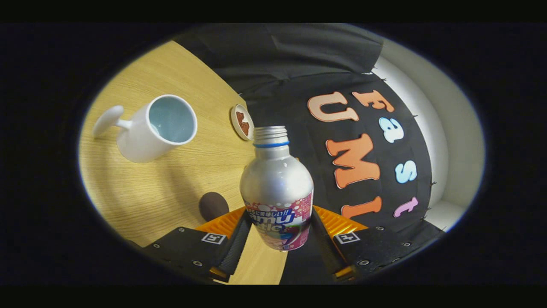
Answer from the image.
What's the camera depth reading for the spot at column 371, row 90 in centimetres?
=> around 74.0 cm
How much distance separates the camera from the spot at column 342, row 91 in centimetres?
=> around 78.2 cm
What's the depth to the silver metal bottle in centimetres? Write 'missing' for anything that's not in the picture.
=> around 10.1 cm
